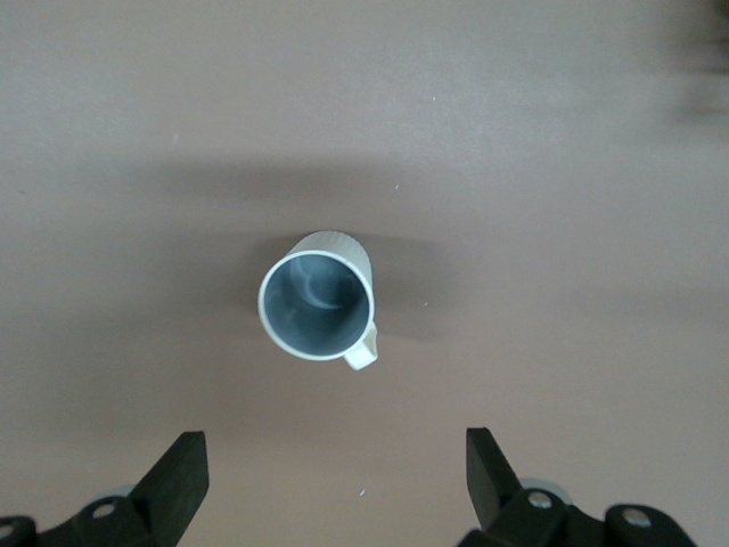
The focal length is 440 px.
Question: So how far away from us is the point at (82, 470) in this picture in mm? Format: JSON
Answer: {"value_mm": 472}

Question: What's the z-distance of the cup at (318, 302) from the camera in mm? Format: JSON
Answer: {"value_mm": 407}

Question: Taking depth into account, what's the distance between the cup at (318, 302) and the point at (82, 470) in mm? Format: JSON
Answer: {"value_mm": 329}

